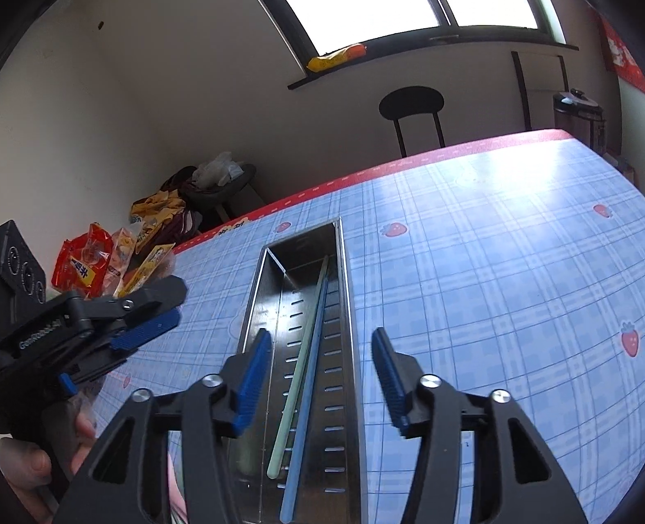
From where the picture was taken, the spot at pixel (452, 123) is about 35 inches away.
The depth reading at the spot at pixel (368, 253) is 10 inches.
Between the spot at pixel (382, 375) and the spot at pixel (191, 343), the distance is 11 inches.
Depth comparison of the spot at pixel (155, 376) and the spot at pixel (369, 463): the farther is the spot at pixel (155, 376).
